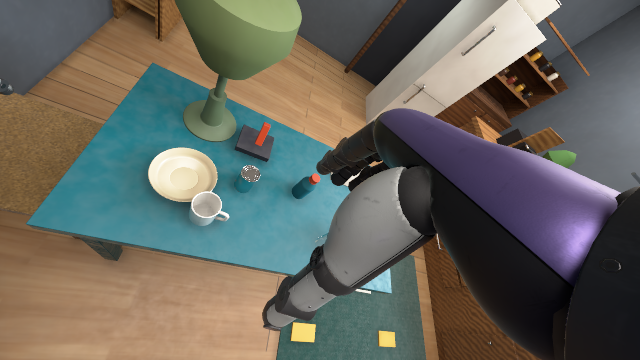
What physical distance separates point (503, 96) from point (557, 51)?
75.0cm

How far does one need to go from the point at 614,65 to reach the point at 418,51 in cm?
200.7

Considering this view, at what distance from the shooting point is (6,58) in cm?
111.7

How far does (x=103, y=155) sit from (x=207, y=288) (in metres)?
0.961

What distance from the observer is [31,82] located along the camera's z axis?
1.295 metres

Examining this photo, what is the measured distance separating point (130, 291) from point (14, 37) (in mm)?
1351

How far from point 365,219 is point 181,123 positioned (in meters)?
0.965

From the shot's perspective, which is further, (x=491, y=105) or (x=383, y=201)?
(x=491, y=105)

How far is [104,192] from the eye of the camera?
2.228ft

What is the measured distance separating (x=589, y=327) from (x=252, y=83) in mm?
2454

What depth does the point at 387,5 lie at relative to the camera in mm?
2603

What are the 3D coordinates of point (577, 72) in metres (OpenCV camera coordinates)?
(2.952, -1.232, 2.662)

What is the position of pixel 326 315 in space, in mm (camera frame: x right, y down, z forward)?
(46, 962, 1649)

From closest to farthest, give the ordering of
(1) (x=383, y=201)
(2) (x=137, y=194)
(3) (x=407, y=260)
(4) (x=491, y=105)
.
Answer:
(1) (x=383, y=201), (2) (x=137, y=194), (3) (x=407, y=260), (4) (x=491, y=105)

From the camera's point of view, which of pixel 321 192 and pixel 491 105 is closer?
pixel 321 192

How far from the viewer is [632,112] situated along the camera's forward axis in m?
2.187

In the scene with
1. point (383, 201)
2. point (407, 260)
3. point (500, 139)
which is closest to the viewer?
point (383, 201)

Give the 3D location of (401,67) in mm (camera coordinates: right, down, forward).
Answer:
(940, -1298, 2679)

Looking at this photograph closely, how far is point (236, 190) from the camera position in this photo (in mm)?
891

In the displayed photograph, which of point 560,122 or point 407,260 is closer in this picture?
point 407,260

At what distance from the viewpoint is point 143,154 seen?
0.774 metres

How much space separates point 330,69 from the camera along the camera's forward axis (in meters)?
3.023

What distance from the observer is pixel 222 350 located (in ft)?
4.201
